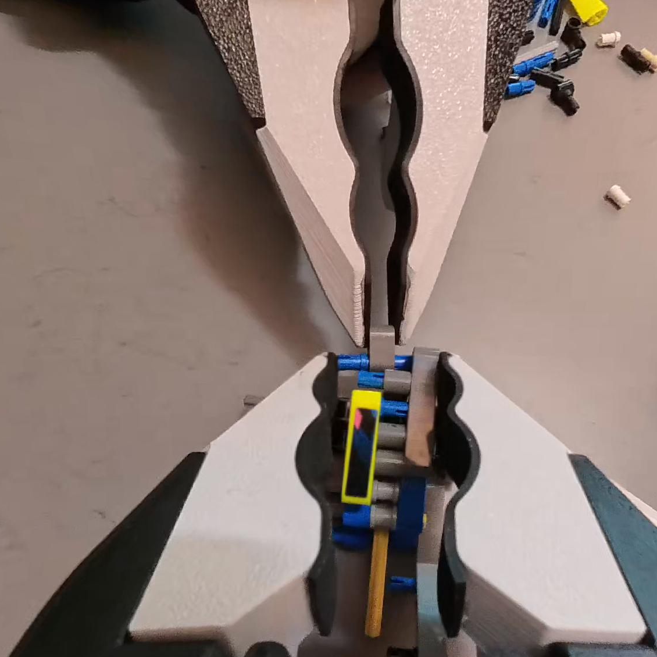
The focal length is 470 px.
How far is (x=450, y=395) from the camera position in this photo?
0.389ft

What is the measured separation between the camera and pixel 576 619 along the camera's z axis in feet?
0.179

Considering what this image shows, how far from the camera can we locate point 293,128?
0.132 metres

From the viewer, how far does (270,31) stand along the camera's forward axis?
0.130 metres

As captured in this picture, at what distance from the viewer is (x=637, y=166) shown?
0.217m

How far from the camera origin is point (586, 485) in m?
0.076

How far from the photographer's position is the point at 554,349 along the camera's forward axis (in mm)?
181

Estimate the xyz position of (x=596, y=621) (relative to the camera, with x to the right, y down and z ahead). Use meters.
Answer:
(0.036, 0.040, 0.054)

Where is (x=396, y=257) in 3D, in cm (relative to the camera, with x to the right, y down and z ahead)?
(2.1, -2.0, 14.1)

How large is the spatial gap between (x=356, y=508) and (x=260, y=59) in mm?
121

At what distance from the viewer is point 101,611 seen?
64mm

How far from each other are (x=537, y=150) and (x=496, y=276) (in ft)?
0.235

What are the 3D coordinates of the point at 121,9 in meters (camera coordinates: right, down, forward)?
(-0.095, -0.149, 0.267)

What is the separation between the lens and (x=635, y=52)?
23.9cm

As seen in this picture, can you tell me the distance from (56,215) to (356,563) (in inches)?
7.25
